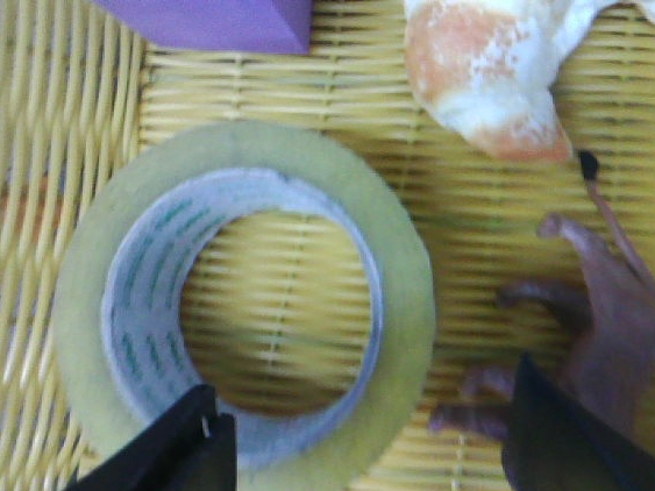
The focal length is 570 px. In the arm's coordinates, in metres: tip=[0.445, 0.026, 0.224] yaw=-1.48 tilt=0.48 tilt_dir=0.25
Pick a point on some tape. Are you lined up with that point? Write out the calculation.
Tape: at (140, 239)
Where the gripper would land: (383, 398)
Offset right in the picture ≈ -0.071 m
Offset up in the picture ≈ 0.048 m
Picture right, in the arm's axes = (cos(yaw), sin(yaw)) = (cos(-1.48), sin(-1.48)) = (0.091, -0.996)
Picture up, in the arm's axes = (-sin(yaw), cos(yaw)) = (0.996, 0.091)
Move = offset right × picture right + offset up × picture up = -0.071 × (0.091, -0.996) + 0.048 × (0.996, 0.091) = (0.041, 0.075) m
Goal = tip + move = (0.445, 0.026) + (0.041, 0.075) = (0.486, 0.101) m
Length of the move = √(0.041² + 0.075²) = 0.085 m
Lined up (within 0.02 m)? 0.085 ≥ 0.02, so no
